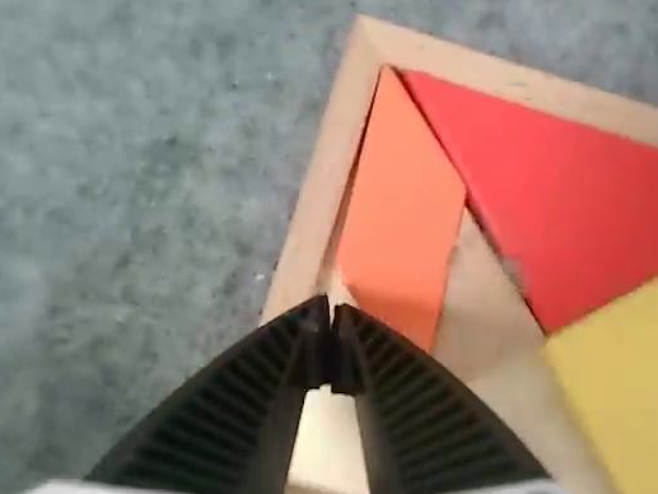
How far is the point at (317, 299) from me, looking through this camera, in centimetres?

12.4 centimetres.

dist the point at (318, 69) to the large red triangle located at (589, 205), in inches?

Around 2.9 inches, point to point.

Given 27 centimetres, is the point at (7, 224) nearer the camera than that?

yep

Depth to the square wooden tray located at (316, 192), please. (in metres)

That's 0.141 metres.

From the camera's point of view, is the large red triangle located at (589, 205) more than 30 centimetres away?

nope

